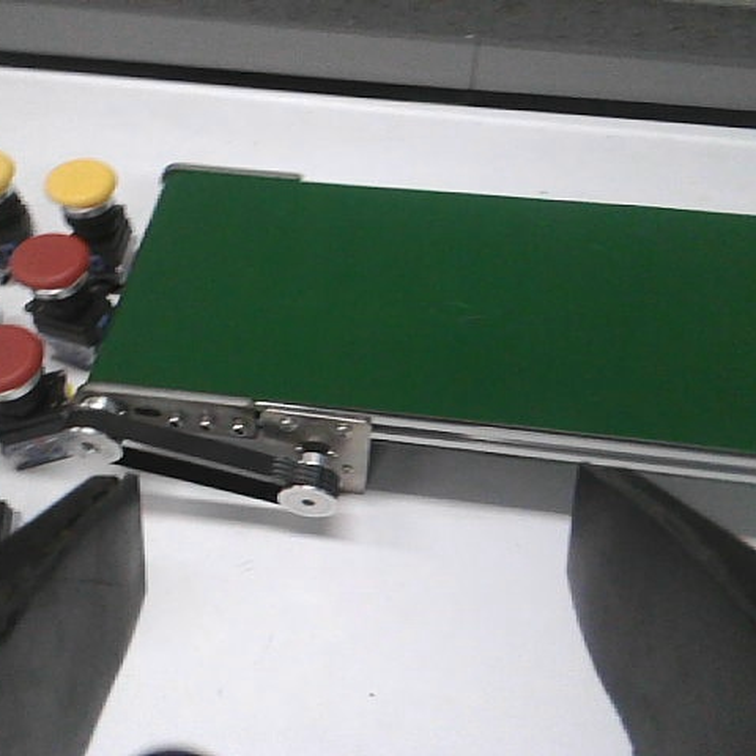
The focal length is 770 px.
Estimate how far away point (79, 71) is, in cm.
60.8
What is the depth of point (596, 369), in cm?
35.2
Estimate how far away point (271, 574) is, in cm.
36.3
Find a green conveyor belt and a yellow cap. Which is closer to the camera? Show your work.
Green conveyor belt: at (618, 322), depth: about 36.9 cm
Yellow cap: at (82, 181), depth: about 41.7 cm
Compare the depths: 36.9 < 41.7
Closer: green conveyor belt
